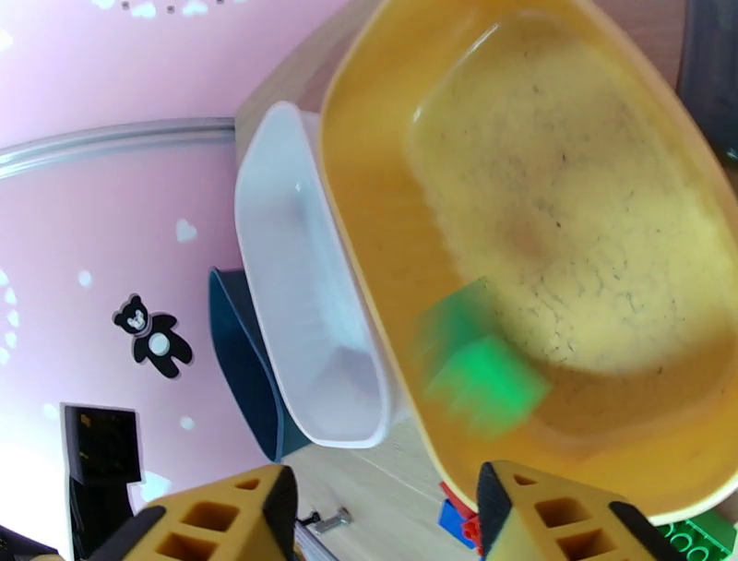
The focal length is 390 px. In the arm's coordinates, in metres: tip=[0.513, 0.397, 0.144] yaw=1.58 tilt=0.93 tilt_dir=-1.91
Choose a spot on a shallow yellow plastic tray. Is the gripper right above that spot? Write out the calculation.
Shallow yellow plastic tray: pixel (505, 143)
Spot straight below the gripper: (592, 357)
Error right in the image ~ -0.055 m
Error up in the image ~ 0.103 m
Image right, in the arm's axes = (cos(yaw), sin(yaw)) = (cos(1.58), sin(1.58)) = (-0.009, 1.000)
Image up, in the arm's axes = (-sin(yaw), cos(yaw)) = (-1.000, -0.009)
Move = error right * image right + error up * image up = -0.055 * (-0.009, 1.000) + 0.103 * (-1.000, -0.009) = (-0.103, -0.056) m
Goal = tip + move = (0.513, 0.397) + (-0.103, -0.056) = (0.410, 0.341) m
Length of the move = sqrt((-0.103)**2 + (-0.056)**2) = 0.117 m
Lined up (within 0.02 m)? 0.117 >= 0.02, so no
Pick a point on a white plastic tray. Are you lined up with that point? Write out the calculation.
White plastic tray: pixel (344, 399)
Spot straight below the gripper: (592, 357)
Error right in the image ~ -0.202 m
Error up in the image ~ -0.094 m
Image right, in the arm's axes = (cos(yaw), sin(yaw)) = (cos(1.58), sin(1.58)) = (-0.009, 1.000)
Image up, in the arm's axes = (-sin(yaw), cos(yaw)) = (-1.000, -0.009)
Move = error right * image right + error up * image up = -0.202 * (-0.009, 1.000) + (-0.094) * (-1.000, -0.009) = (0.096, -0.201) m
Goal = tip + move = (0.513, 0.397) + (0.096, -0.201) = (0.609, 0.196) m
Length of the move = sqrt(0.096**2 + (-0.201)**2) = 0.223 m
Lined up (within 0.02 m)? 0.223 >= 0.02, so no
